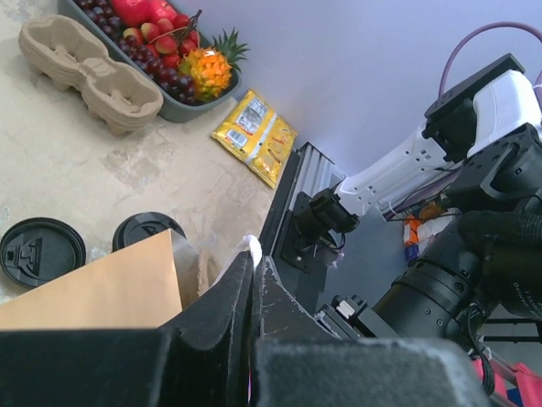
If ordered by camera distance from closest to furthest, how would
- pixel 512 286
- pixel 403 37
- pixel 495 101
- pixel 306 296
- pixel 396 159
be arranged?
pixel 512 286
pixel 495 101
pixel 396 159
pixel 306 296
pixel 403 37

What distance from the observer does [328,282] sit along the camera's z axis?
28.48 inches

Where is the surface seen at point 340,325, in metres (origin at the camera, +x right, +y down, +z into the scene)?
(0.040, 0.072, 0.209)

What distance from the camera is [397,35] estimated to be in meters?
0.736

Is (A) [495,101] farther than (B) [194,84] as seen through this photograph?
No

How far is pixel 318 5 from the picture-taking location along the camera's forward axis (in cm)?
73.9

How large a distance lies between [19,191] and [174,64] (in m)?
0.388

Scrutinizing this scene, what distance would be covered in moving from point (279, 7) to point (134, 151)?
445mm

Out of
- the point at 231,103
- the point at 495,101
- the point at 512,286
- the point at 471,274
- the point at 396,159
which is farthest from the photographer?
the point at 231,103

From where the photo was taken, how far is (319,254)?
73.4 cm

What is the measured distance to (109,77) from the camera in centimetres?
57.3

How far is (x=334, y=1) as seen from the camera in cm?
72.5

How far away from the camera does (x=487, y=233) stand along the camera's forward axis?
21.4 centimetres

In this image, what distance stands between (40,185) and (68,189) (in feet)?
0.109

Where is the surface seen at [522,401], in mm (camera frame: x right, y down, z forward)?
(613, 482, 862)

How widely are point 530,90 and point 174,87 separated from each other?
54.6cm

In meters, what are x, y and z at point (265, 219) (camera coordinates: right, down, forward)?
(-0.010, 0.032, 0.719)

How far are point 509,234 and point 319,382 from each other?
0.693ft

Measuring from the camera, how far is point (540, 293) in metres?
0.177

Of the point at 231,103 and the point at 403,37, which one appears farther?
the point at 231,103

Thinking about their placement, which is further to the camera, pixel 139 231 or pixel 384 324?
pixel 139 231

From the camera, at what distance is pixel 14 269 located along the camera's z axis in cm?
40.7

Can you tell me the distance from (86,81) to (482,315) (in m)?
0.569
